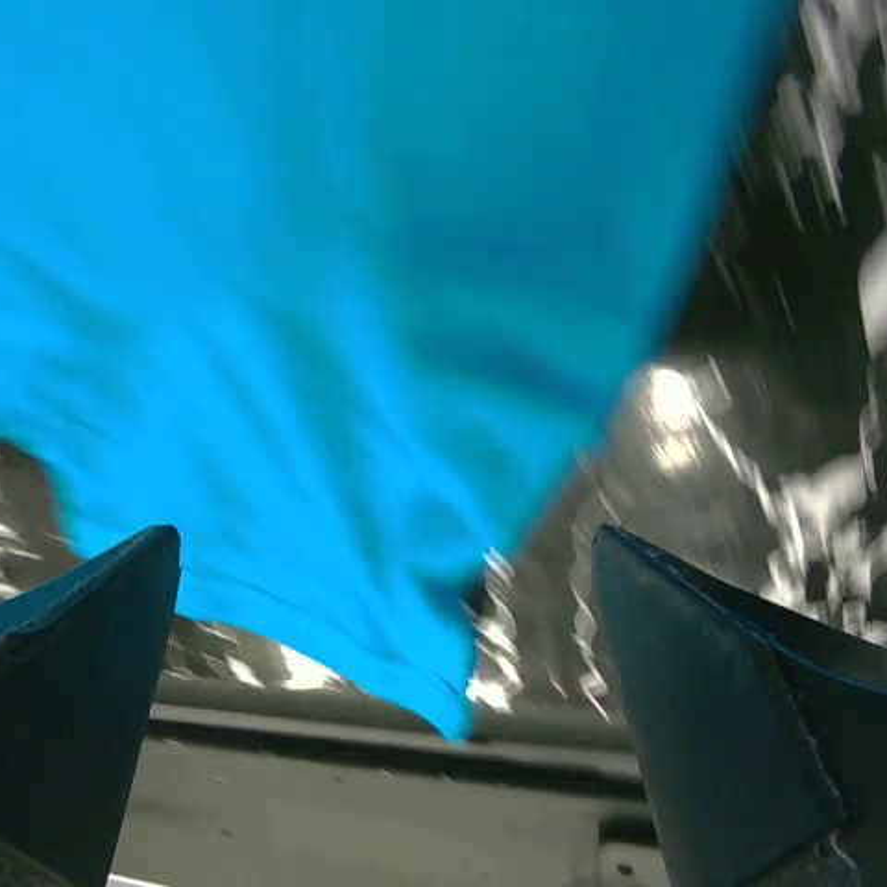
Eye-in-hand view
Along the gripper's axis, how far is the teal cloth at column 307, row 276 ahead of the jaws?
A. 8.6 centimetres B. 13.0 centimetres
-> A. 8.6 centimetres
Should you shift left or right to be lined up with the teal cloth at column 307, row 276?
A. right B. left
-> B. left
